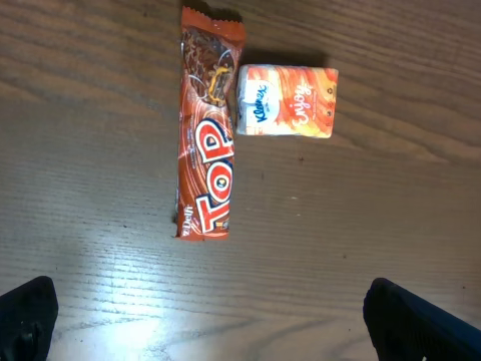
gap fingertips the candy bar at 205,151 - 16 cm
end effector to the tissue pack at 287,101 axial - 17 cm
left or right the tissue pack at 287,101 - Right
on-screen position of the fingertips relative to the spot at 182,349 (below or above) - Above
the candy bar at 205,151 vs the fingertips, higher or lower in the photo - Higher
